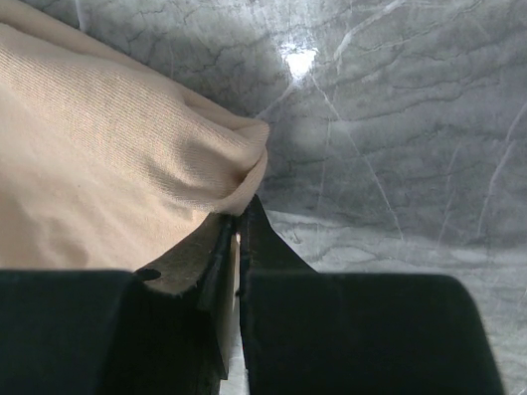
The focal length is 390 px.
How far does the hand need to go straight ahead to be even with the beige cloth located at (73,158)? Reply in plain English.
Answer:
Only counting the approach direction, the beige cloth located at (73,158) is forward of the fingertip plane by 0.017 m.
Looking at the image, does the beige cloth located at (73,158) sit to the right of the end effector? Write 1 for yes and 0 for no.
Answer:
0
